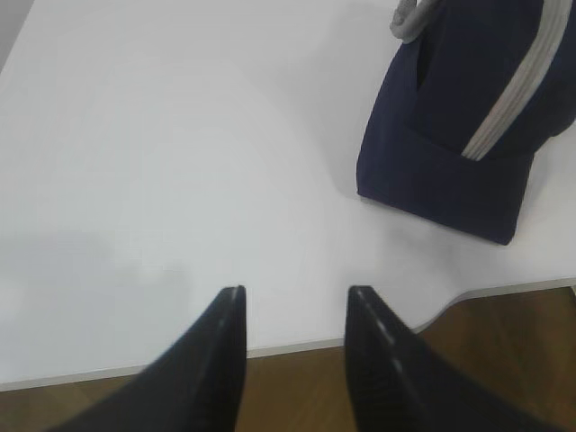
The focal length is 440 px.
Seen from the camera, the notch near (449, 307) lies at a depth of 34.8 cm.
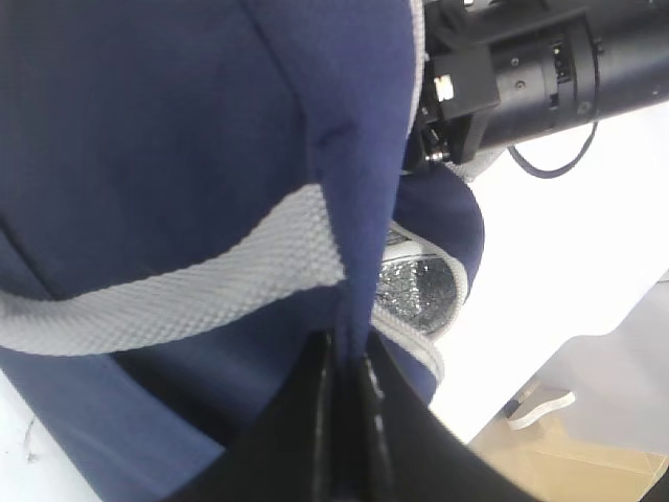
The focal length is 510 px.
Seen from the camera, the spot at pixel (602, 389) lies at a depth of 115.4 cm.
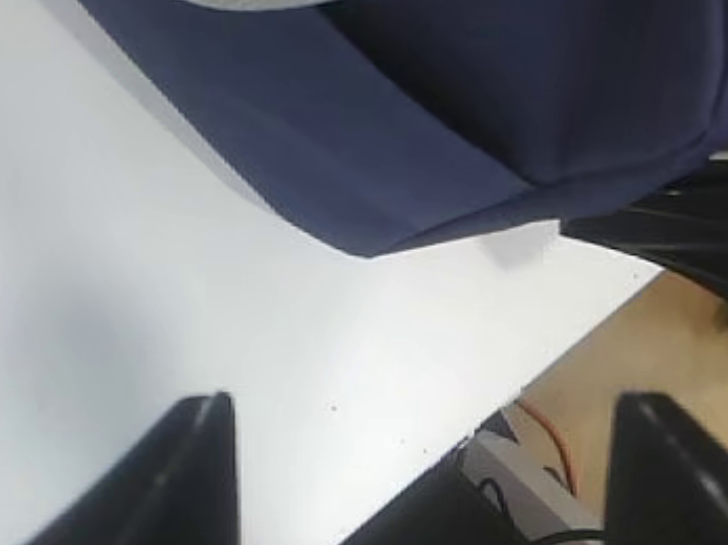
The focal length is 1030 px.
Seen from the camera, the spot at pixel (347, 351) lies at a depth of 35.9 cm.
